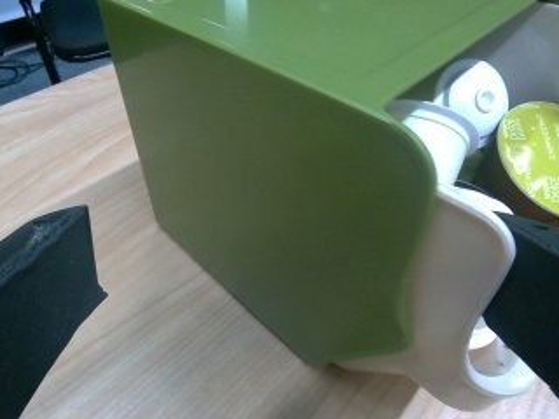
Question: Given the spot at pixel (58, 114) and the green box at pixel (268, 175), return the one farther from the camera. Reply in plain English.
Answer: Of the pair the spot at pixel (58, 114) and the green box at pixel (268, 175), the one farther out is the spot at pixel (58, 114).

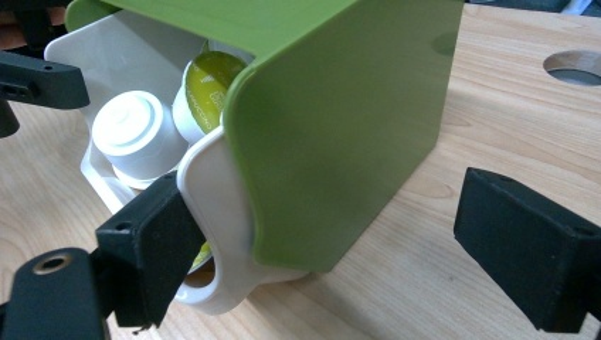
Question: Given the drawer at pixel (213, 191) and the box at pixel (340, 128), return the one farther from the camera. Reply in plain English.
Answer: Of the pair the drawer at pixel (213, 191) and the box at pixel (340, 128), the one farther out is the box.

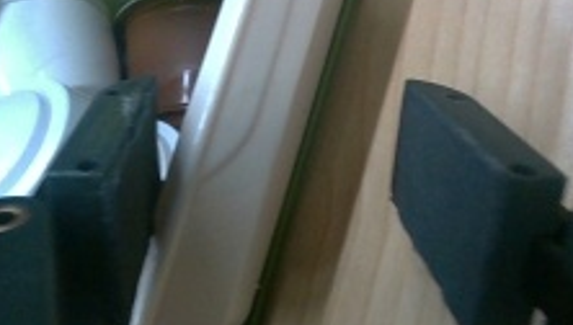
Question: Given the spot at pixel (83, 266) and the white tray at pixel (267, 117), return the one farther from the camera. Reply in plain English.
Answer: Of the pair the spot at pixel (83, 266) and the white tray at pixel (267, 117), the one farther out is the white tray at pixel (267, 117).

